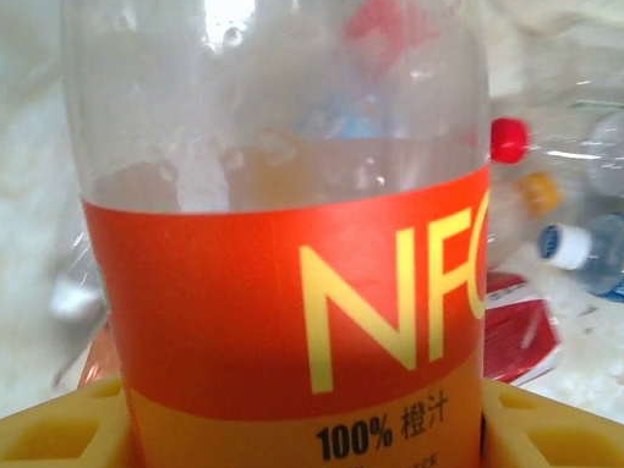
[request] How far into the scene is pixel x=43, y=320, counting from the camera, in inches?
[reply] 12.2 inches
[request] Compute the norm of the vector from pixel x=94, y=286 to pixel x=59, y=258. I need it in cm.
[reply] 4.8 centimetres
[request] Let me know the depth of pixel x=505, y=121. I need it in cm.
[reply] 32.7 centimetres
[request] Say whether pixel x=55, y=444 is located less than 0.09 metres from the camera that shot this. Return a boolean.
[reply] true
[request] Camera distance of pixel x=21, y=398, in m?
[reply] 0.305 metres
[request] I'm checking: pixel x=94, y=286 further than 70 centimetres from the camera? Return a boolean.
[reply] false
